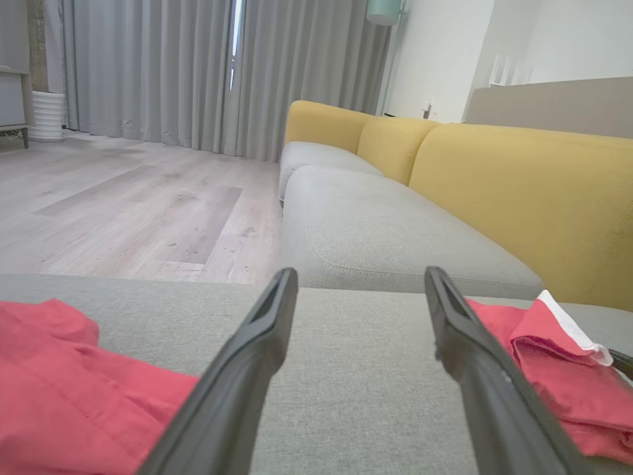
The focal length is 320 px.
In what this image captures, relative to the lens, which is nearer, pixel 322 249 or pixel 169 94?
pixel 322 249

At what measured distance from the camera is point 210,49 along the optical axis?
123.33 inches

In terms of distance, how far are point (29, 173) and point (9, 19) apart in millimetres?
1440

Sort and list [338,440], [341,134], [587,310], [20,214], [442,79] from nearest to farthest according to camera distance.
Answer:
[338,440]
[587,310]
[20,214]
[442,79]
[341,134]

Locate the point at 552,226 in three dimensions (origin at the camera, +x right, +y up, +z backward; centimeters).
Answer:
(56.9, 2.8, -70.9)

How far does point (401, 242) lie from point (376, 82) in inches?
124.79

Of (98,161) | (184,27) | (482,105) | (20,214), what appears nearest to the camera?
(20,214)

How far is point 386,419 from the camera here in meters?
0.215

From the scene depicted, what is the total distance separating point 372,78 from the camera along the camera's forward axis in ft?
10.930

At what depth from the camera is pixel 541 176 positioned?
0.771m

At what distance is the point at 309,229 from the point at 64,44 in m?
3.516

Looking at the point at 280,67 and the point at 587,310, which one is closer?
the point at 587,310

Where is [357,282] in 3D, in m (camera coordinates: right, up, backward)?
(0.073, -0.080, -0.571)

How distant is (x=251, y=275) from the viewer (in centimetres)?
115.3

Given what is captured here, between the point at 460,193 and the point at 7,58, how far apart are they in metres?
3.163

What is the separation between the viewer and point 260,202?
2029 millimetres

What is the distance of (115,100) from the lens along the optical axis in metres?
3.194

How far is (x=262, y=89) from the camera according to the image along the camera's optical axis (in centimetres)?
328.3

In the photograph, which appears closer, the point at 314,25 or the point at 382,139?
the point at 382,139

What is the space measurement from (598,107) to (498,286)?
819 mm

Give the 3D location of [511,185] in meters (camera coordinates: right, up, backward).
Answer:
(0.564, 0.152, -0.876)

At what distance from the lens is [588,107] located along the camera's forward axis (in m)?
0.971

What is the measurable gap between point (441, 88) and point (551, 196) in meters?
1.554
